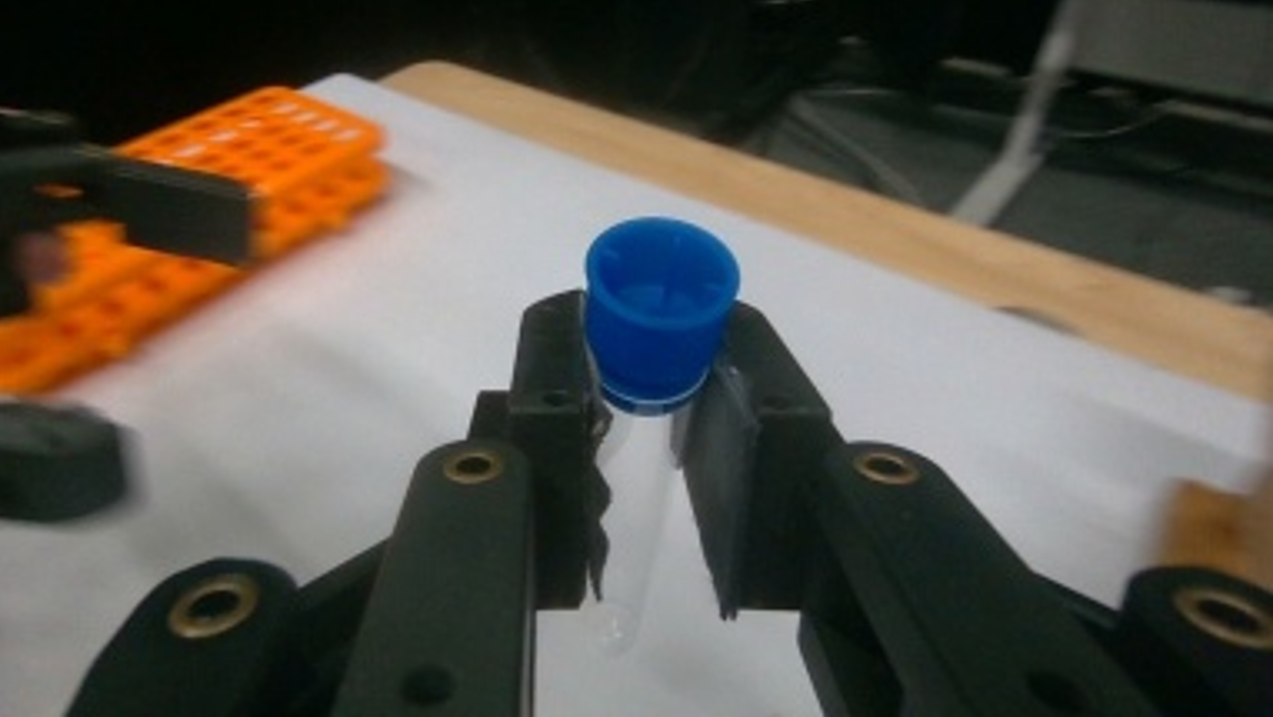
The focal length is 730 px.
Prompt: What would the blue cap measure tip to tip? Write numbers in words.
Response: Two centimetres

Prompt: From where this photo was taken, how far away is the orange rack? Write numbers in words.
Response: Forty-three centimetres

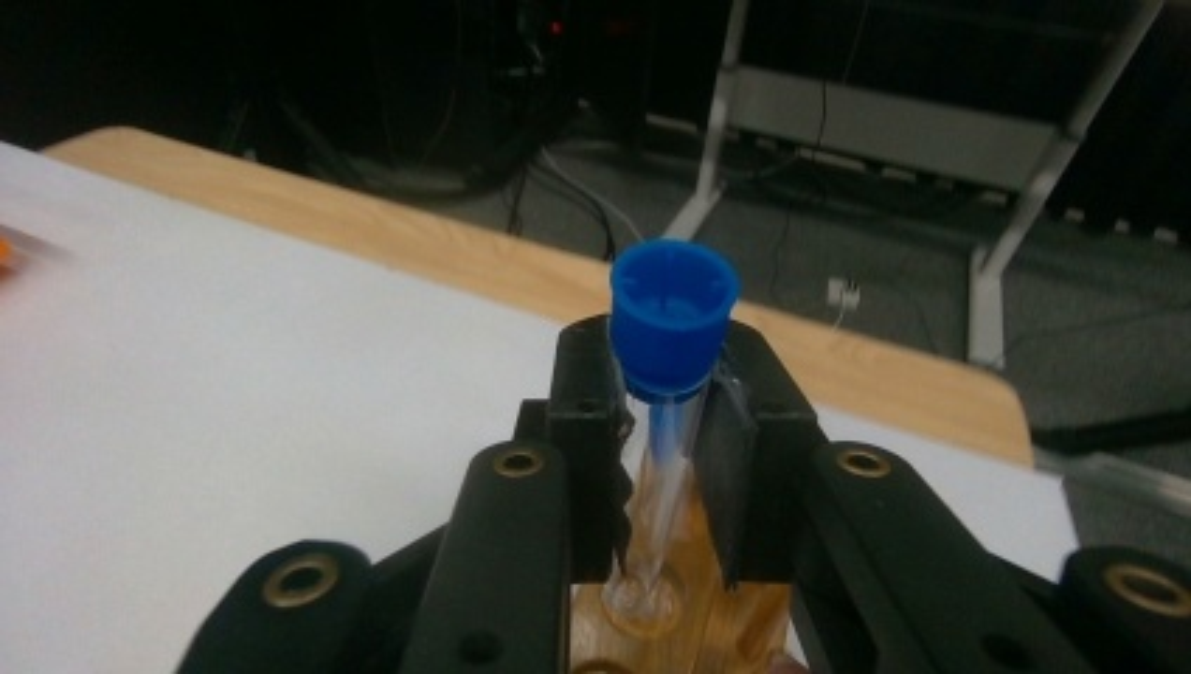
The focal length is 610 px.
Prompt: From where this photo was taken, how far away is the blue cap? Write numbers in words.
Response: Eight centimetres

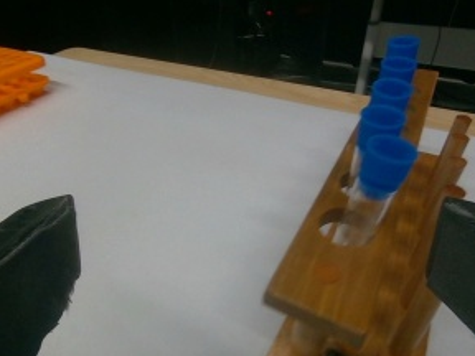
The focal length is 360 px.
Prompt: From where this photo was taken, how far away is the wooden rack at [358, 302]? Write numbers in words.
Response: Twelve centimetres

